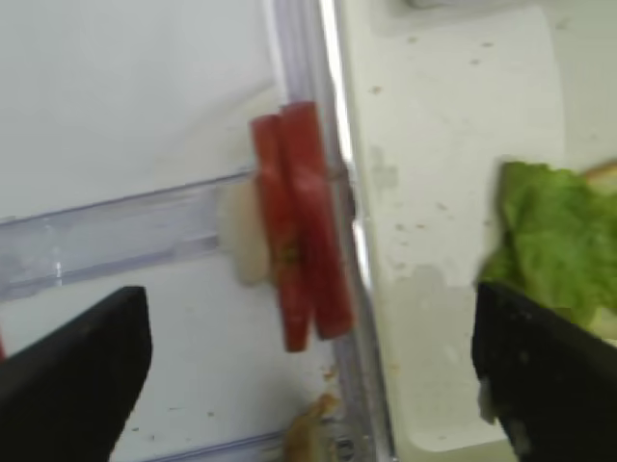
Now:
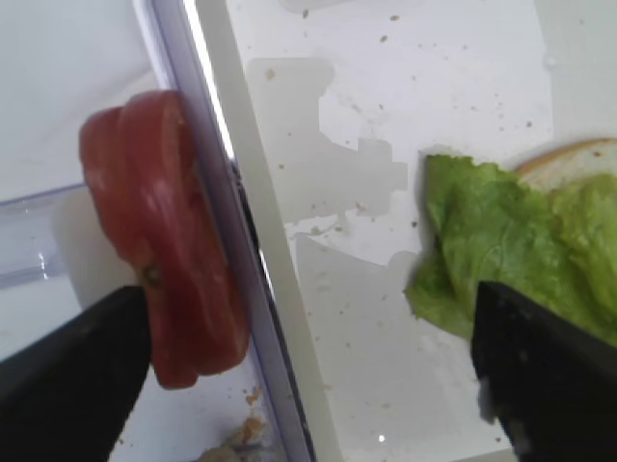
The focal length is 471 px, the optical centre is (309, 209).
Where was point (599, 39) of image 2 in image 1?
out of view
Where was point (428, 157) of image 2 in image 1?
[505, 163]
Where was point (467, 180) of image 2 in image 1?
[542, 184]
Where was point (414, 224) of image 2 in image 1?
[485, 223]
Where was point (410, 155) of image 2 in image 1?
[486, 162]
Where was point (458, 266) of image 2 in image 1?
[529, 259]
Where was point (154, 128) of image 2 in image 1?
[309, 131]
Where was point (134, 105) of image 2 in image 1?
[289, 113]
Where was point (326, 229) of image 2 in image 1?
[408, 226]
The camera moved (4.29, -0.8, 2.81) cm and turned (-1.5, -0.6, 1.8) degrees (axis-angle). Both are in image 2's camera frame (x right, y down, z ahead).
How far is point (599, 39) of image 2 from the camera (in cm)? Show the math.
Same point in image 1: out of view, so can't triangulate
Depth ≈ 18.1 cm
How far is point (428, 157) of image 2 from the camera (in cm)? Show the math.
Same point in image 1: (505, 163)
Lens distortion: small
With the camera's turn undone = (505, 163) rotated by (1.5, 0.6, -1.8) degrees = (510, 144)
Shift in x = 510 - 428 = 82 px
Pixels from centre = 510 - 309 = 201 px
Depth = (focal length · move right - pixels from centre · move ahead) / shift = (471 · 4.29 - 201 · 2.81) / 82 = (2020.59 - 564.81) / 82 = 1455.78 / 82 = 17.8 cm
